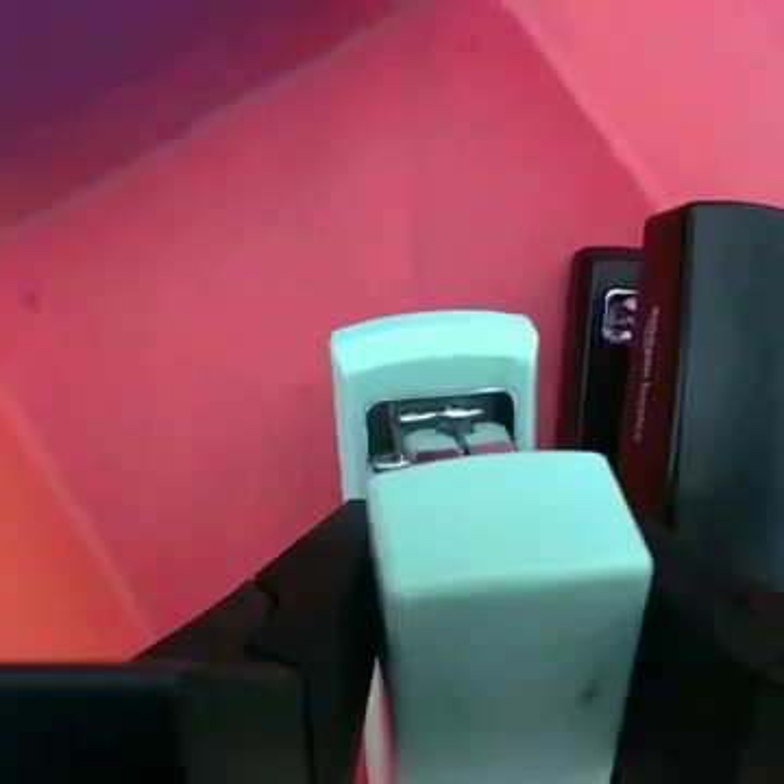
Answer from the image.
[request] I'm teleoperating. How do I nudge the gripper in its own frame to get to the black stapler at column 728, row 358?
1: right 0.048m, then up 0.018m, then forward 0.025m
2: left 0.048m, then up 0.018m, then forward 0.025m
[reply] 1: right 0.048m, then up 0.018m, then forward 0.025m
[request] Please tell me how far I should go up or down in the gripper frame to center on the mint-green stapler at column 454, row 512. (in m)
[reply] up 0.016m
